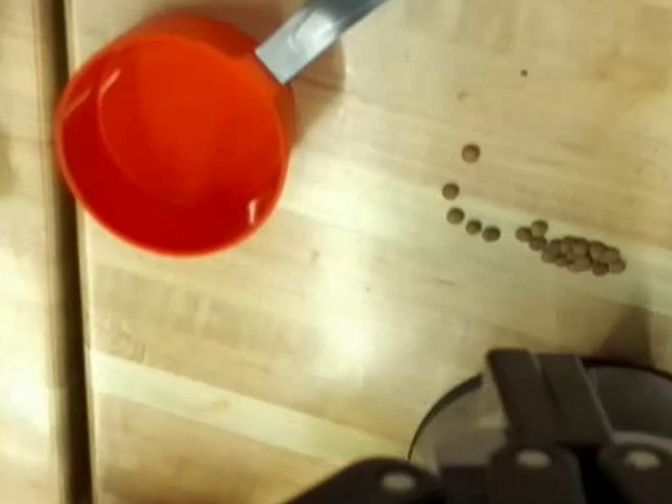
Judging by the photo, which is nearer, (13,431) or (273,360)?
(273,360)

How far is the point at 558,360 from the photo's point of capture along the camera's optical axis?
162mm

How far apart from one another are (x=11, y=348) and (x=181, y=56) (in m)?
0.211

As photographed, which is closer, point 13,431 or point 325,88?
point 325,88

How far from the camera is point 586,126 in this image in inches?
12.09

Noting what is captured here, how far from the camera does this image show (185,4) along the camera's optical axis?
322 millimetres

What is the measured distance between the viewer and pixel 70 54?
348 millimetres

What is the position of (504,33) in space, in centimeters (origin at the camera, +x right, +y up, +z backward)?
(5.2, 6.6, -29.7)

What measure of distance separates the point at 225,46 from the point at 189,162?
53 mm

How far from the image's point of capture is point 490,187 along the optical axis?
330mm

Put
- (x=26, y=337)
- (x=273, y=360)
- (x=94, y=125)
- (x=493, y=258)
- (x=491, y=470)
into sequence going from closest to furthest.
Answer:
(x=491, y=470)
(x=94, y=125)
(x=493, y=258)
(x=273, y=360)
(x=26, y=337)

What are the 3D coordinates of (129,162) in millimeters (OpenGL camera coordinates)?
(-70, 30, -333)

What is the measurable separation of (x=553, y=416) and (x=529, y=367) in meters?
0.019

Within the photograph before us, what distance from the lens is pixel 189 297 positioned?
0.404 metres

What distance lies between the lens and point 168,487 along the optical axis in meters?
0.491

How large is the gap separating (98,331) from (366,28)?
20.1 centimetres

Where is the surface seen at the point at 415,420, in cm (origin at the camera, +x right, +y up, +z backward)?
(3.4, -7.3, -40.9)

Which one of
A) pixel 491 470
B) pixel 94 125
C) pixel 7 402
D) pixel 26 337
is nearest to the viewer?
pixel 491 470

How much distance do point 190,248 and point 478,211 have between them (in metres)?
0.100

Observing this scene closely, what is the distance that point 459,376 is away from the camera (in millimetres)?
387

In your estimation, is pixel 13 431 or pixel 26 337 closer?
pixel 26 337

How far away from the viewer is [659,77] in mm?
291
